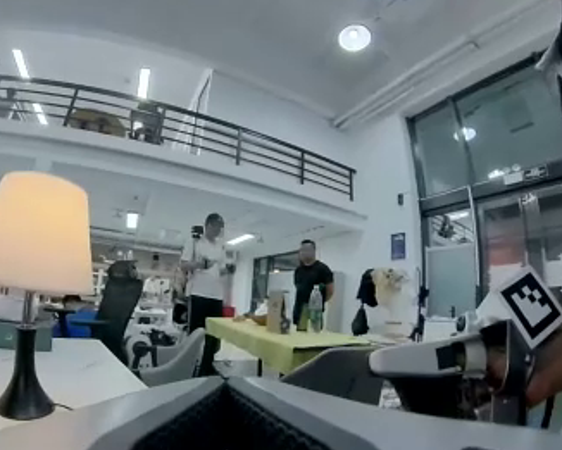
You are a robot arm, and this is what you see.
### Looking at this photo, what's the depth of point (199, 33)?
12.1 ft.

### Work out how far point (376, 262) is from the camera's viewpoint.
15.1 ft.

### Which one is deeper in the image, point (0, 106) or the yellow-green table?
Point (0, 106).

